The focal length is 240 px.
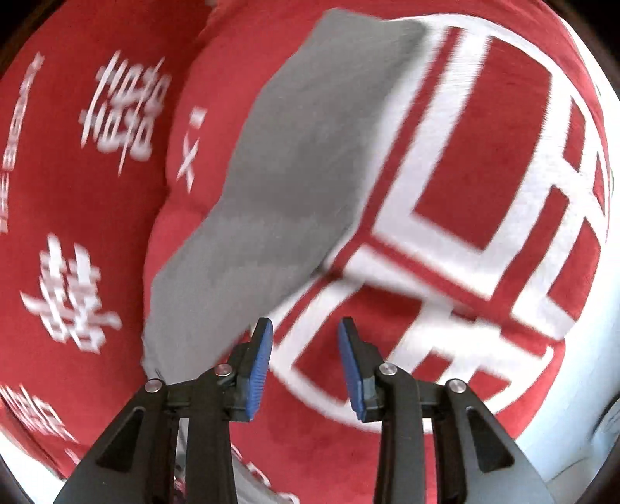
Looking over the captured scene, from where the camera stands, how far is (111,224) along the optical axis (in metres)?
0.265

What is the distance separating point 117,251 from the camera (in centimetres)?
28.9

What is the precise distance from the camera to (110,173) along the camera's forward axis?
23.3 cm

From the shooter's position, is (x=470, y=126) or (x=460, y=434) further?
(x=470, y=126)

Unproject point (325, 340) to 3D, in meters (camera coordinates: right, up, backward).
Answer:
(0.013, -0.049, -0.145)

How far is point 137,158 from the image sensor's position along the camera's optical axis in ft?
0.851

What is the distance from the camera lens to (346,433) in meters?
0.133

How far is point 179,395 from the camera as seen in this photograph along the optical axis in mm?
68

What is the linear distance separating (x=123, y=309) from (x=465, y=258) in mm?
468

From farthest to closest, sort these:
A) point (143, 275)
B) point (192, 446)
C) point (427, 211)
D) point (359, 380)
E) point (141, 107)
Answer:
point (143, 275) > point (141, 107) > point (427, 211) > point (359, 380) > point (192, 446)

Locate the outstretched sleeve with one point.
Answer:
[279,202]

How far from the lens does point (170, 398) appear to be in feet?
0.217

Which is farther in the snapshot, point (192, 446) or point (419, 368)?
point (419, 368)

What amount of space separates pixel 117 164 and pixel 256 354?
0.336 m

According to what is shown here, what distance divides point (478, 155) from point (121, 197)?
403 mm

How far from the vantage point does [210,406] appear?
60 mm

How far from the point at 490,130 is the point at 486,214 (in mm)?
47

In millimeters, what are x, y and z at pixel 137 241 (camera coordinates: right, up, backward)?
(-269, 35, -314)
